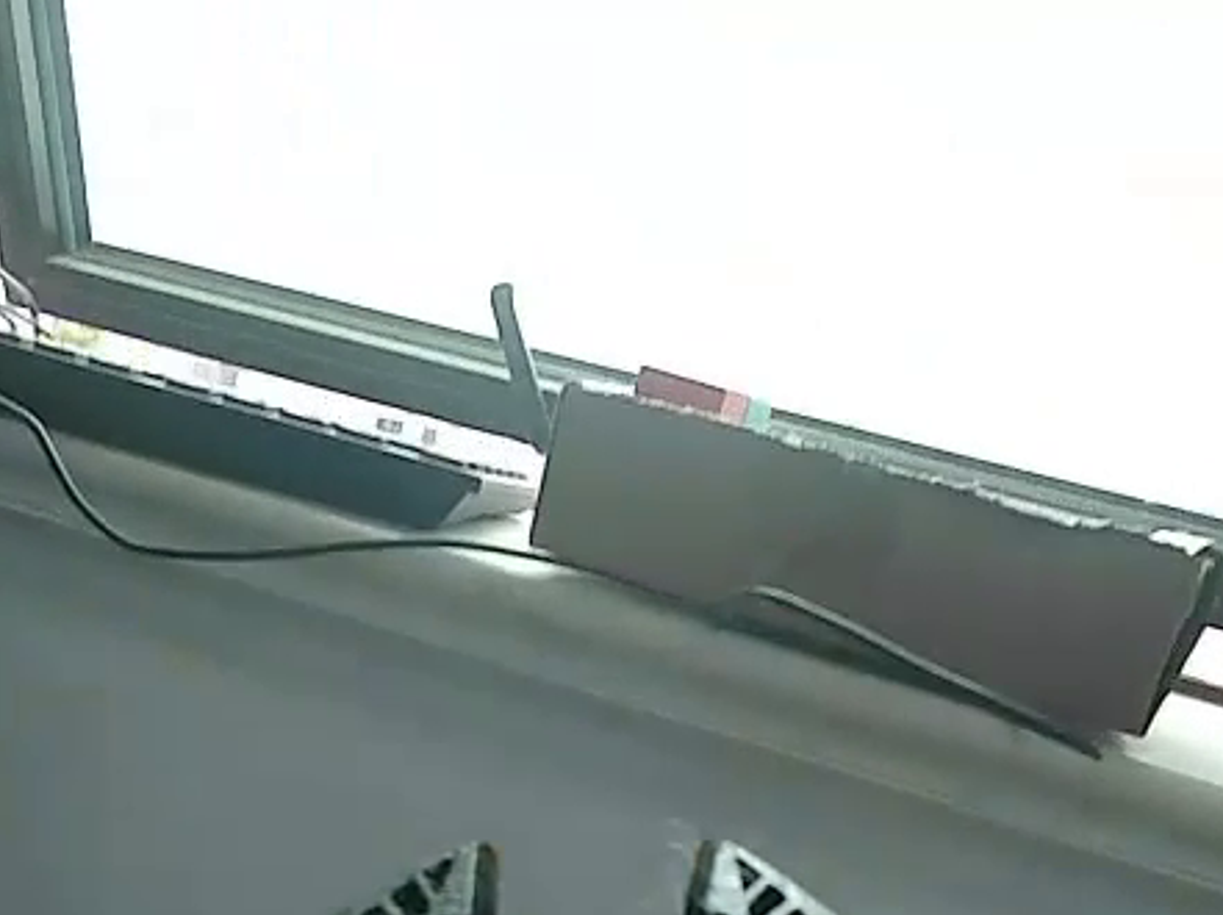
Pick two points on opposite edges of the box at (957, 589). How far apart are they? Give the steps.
Actual size ≈ 18.2 cm
Edges: (544, 481), (1185, 649)
Size in the image = √((1185 - 544)² + (649 - 481)²) = 663 px
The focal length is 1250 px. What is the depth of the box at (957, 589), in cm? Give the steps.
Depth = focal length · actual size / size in the image = 1250 · 18.2 / 663 = 34.3 cm
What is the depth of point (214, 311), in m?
0.819
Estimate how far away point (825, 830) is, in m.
0.384
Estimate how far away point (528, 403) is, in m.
0.731
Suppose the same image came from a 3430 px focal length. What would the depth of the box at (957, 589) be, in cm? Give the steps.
Depth = focal length · actual size / size in the image = 3430 · 18.2 / 663 = 94.2 cm
